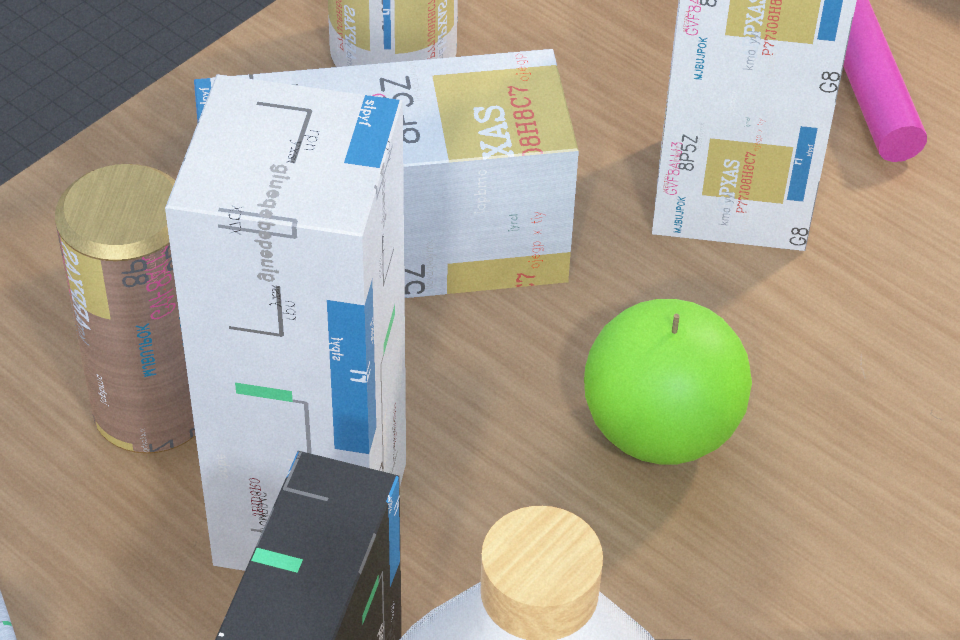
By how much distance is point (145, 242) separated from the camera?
825 mm

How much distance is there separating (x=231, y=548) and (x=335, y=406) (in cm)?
11.7

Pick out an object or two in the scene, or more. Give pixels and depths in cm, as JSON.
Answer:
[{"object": "can", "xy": [126, 305], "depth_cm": 84.4}]

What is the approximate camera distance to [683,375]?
0.879 m

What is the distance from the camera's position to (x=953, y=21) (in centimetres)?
112.3

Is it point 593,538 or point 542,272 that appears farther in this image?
point 542,272

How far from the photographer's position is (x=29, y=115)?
2294mm

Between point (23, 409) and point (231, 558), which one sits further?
point (23, 409)

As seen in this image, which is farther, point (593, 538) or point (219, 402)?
point (219, 402)

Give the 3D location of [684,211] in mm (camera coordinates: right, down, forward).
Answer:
(98, -52, 1001)

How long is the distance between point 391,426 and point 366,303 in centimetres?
12.4

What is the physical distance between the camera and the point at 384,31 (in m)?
1.042

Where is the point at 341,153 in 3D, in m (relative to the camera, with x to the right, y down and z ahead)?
(-0.049, -0.059, 0.738)

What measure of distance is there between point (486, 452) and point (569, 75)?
9.83 inches

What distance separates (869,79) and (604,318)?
0.653 feet

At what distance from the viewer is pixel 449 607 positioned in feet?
1.845

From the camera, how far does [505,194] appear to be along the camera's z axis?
3.091 ft

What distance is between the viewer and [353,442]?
80.2 cm
